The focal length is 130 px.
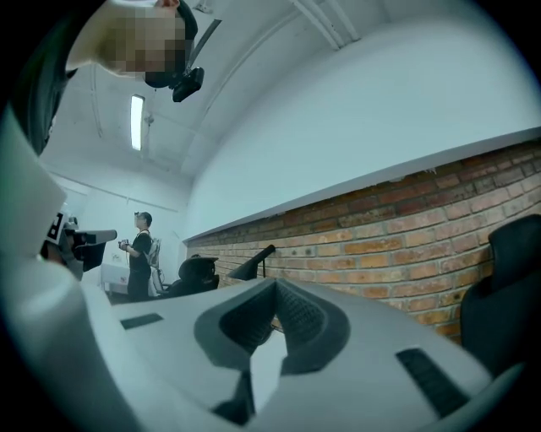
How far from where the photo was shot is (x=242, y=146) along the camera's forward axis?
1171 mm

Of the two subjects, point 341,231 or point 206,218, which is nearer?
point 341,231

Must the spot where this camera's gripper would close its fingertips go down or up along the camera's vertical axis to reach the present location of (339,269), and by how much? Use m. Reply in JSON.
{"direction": "down", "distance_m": 0.179}

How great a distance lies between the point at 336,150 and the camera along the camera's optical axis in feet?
1.50

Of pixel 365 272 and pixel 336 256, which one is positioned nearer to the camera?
pixel 365 272

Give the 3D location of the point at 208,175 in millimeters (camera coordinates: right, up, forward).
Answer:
(-1071, 640, 1900)

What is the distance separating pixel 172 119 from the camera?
1.53m

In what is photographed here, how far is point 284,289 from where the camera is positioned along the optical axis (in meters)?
0.09

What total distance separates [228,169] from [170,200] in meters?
2.53

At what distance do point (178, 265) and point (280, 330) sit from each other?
9.666 feet

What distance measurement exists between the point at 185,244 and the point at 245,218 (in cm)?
271.8

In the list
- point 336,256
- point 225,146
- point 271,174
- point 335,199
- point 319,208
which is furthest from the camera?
point 225,146

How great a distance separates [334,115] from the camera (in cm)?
49.5

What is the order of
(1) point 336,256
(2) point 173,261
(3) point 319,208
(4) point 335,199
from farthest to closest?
1. (2) point 173,261
2. (3) point 319,208
3. (4) point 335,199
4. (1) point 336,256

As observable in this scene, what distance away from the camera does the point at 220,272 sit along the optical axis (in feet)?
3.92

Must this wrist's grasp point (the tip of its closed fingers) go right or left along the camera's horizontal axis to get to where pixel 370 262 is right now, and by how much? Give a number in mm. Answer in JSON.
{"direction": "right", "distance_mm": 378}

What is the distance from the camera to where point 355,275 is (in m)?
0.43

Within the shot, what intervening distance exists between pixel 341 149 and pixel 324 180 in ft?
0.49

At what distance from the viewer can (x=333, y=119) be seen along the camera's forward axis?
495mm

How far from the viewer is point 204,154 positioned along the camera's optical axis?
93.95 inches

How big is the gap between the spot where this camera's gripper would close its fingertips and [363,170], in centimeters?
46.1

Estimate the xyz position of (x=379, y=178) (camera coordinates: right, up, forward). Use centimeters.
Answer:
(38.3, 13.2, 37.1)

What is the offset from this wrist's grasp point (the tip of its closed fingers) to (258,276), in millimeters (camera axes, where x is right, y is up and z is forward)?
(-98, -363, 698)

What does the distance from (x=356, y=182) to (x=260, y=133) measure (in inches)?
35.18

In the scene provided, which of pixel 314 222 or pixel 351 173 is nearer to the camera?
pixel 351 173

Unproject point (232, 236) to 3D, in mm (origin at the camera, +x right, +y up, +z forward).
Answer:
(-396, -208, 1163)

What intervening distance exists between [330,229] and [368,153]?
1.147 feet
